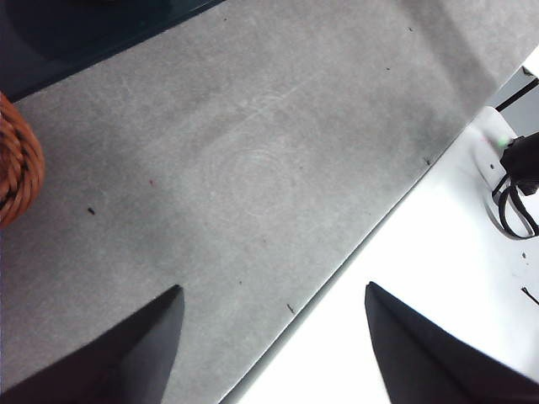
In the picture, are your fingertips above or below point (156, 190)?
below

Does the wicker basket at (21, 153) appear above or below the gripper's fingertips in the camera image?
above

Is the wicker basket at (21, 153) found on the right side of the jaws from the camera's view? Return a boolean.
false

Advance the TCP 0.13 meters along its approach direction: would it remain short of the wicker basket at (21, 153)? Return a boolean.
false

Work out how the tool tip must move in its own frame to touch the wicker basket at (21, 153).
0.123 meters left, 0.028 meters up, 0.076 meters forward

